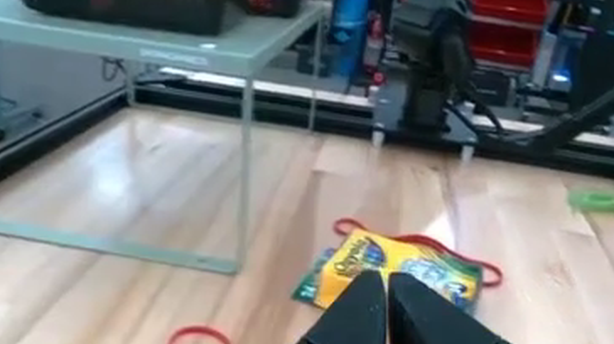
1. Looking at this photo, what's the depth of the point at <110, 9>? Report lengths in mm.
approximately 357mm
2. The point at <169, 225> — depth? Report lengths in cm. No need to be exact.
approximately 44cm
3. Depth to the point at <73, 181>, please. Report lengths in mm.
approximately 492mm
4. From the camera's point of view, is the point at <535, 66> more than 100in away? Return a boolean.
true
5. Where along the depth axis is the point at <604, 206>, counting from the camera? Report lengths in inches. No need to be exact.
approximately 22in
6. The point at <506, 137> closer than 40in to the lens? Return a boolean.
true
